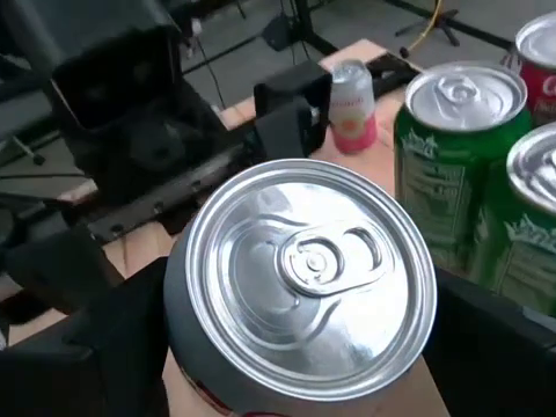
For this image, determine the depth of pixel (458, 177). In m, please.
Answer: Estimated at 0.189 m.
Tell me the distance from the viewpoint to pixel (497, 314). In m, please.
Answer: It's roughly 0.073 m from the lens.
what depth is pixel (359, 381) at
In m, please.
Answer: Estimated at 0.073 m.
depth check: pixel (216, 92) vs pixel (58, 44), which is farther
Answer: Pixel (216, 92) is the farther one.
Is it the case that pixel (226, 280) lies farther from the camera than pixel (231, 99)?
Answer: no
